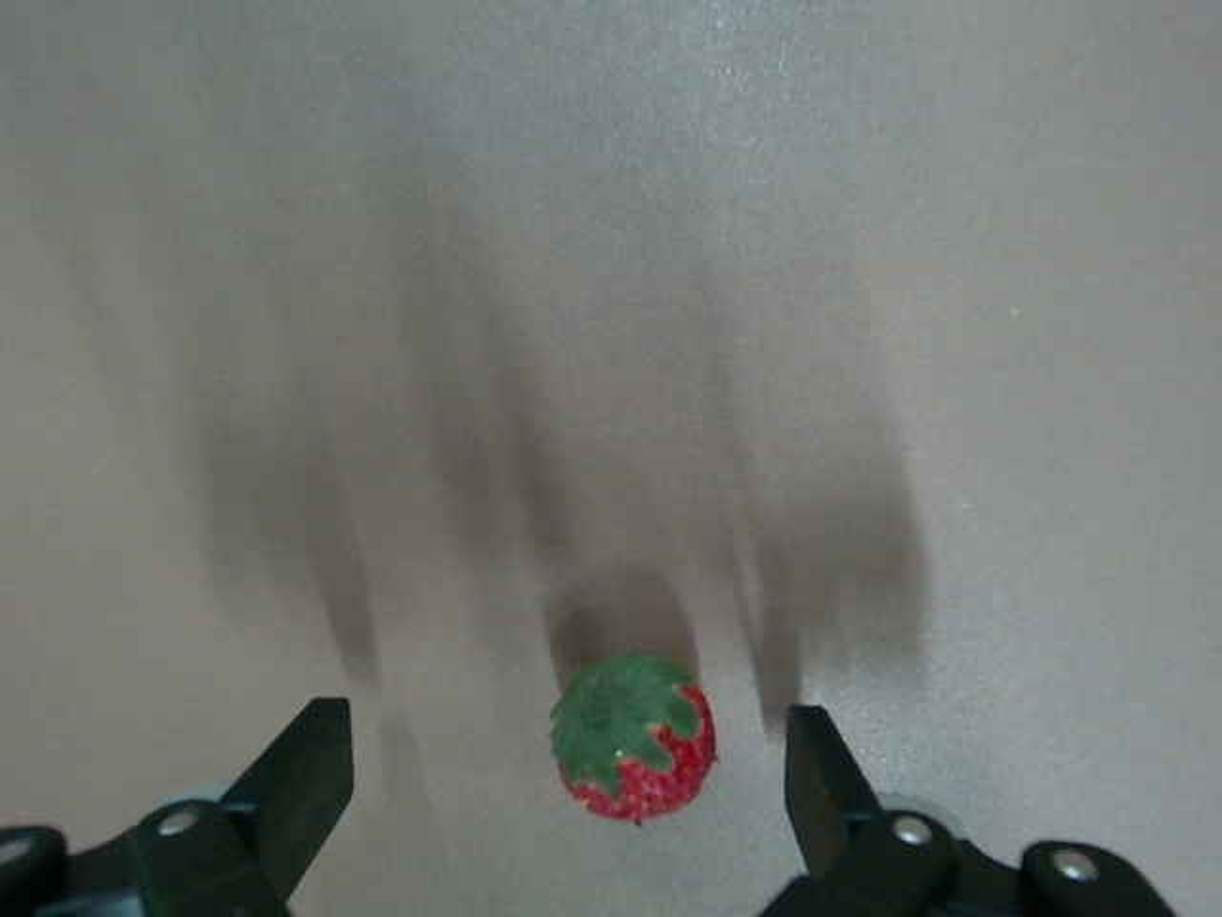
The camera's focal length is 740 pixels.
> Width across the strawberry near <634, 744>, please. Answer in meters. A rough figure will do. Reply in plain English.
The width of the strawberry near <634, 744> is 0.03 meters.
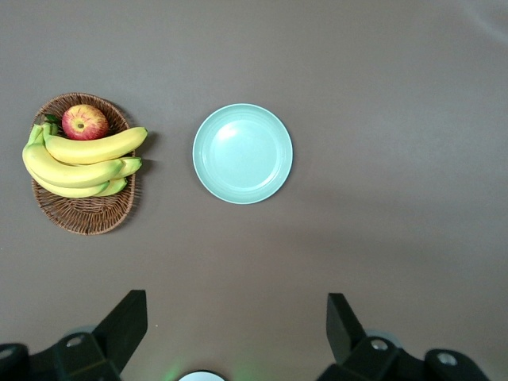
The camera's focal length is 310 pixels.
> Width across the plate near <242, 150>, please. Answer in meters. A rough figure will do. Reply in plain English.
The width of the plate near <242, 150> is 0.20 meters.
